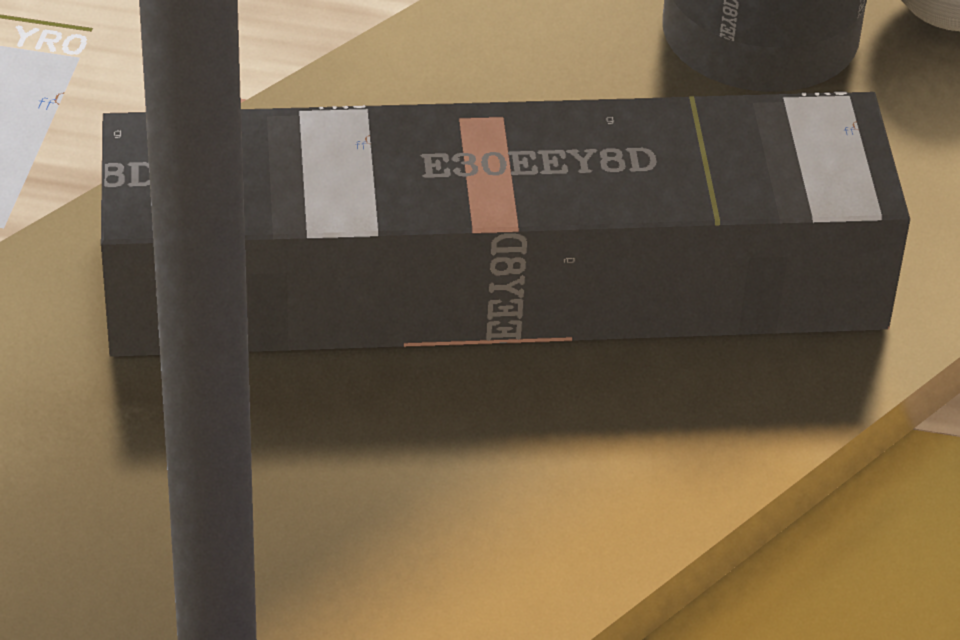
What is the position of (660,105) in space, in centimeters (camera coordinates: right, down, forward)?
(4.3, -5.2, 68.9)

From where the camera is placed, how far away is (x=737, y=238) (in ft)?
2.180

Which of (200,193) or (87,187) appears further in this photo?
(87,187)

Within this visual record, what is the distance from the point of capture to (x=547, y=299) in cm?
67.3

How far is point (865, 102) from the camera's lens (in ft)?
2.272

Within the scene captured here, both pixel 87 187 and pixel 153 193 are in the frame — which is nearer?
pixel 153 193

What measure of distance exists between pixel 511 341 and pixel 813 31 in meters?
0.126

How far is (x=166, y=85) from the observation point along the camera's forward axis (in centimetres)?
40.8

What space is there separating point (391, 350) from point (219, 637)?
0.633ft

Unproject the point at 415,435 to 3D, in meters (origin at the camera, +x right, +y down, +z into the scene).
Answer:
(-0.015, 0.027, 0.661)

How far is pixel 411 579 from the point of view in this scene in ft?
2.069

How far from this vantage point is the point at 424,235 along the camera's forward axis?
0.655m

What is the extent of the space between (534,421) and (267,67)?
16.0cm

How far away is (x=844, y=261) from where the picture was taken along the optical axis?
673 mm

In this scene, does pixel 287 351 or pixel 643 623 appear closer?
pixel 643 623

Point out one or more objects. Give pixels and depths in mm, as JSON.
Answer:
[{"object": "box", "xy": [537, 221], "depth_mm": 658}]

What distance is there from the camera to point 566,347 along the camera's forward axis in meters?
0.683
